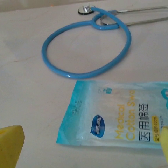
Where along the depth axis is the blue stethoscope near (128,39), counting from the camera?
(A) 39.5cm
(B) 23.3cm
B
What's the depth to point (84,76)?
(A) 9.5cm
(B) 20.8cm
B
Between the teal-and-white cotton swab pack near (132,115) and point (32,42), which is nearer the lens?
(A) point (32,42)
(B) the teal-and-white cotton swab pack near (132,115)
B
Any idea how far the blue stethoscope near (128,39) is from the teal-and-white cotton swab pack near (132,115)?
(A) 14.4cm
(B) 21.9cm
A
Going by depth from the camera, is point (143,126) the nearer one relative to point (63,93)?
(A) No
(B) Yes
B
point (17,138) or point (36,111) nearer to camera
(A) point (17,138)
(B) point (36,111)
A
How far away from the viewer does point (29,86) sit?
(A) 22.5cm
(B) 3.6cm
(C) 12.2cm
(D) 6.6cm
A
